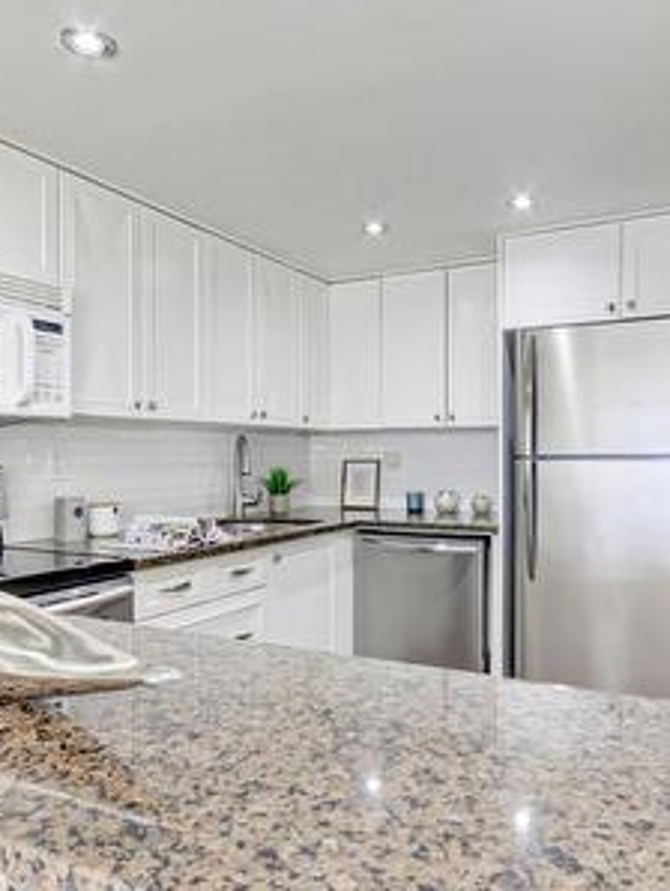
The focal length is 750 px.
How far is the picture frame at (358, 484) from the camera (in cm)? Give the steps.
Endpoints: (361, 457), (361, 511)
Real size ≈ 31.9 cm
Size in pixels = 511 - 457 = 54 px
Depth = focal length * real size / size in pixels = 750 * 31.9 / 54 = 443.1 cm
